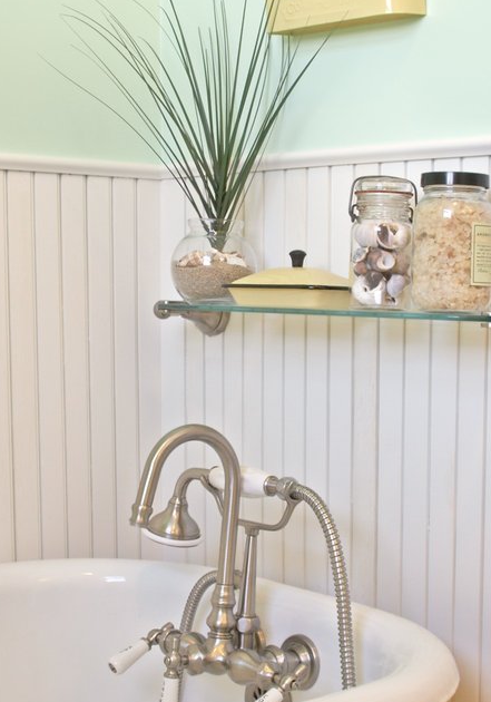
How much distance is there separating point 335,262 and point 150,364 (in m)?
0.48

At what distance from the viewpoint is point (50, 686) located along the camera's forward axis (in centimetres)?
169

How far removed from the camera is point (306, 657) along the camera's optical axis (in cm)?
152

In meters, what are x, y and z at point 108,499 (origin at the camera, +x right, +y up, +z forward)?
(-0.25, -0.27, 1.96)

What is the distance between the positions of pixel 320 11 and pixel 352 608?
896 mm

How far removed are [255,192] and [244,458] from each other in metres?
0.46

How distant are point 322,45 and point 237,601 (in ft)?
2.85

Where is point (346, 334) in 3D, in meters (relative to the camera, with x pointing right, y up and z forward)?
(0.16, 0.03, 1.68)

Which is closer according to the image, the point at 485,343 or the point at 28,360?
the point at 485,343

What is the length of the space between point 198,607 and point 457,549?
420mm

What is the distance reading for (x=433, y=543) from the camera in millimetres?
1577

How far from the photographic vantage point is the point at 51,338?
1853mm

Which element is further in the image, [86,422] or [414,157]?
[86,422]

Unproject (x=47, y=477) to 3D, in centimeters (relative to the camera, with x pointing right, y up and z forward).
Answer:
(-34, -22, 187)

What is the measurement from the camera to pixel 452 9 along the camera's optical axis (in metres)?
1.52

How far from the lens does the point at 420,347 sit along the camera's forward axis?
1.58 m

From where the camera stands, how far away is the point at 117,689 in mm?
1702

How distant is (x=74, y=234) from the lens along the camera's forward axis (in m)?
1.88

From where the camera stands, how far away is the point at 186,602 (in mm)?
1633

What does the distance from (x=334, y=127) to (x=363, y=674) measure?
821mm
